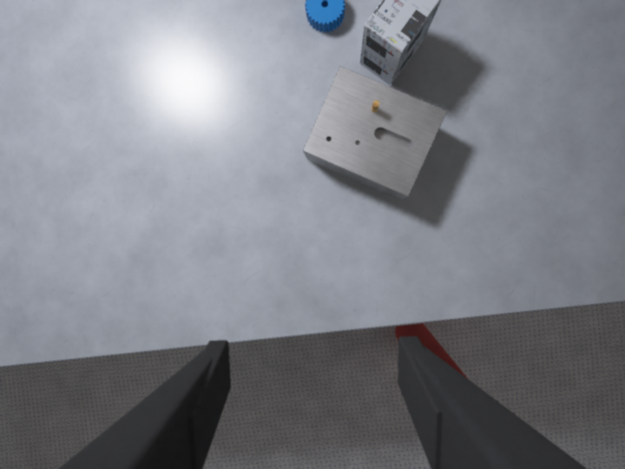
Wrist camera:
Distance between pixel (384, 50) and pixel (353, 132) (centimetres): 8.3 cm
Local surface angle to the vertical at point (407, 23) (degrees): 90 degrees
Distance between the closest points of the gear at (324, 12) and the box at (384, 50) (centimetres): 4.5 cm
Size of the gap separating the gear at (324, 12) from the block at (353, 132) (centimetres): 6.2 cm
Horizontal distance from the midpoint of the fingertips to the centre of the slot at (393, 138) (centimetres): 14.5 cm
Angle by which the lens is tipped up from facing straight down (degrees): 4 degrees
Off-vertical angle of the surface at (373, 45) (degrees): 0 degrees
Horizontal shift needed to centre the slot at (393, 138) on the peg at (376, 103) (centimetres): 3.6 cm
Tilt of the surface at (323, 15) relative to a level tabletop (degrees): 0 degrees
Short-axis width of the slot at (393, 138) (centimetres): 1.3 cm
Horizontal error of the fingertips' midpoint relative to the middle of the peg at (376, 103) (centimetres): 16.7 cm
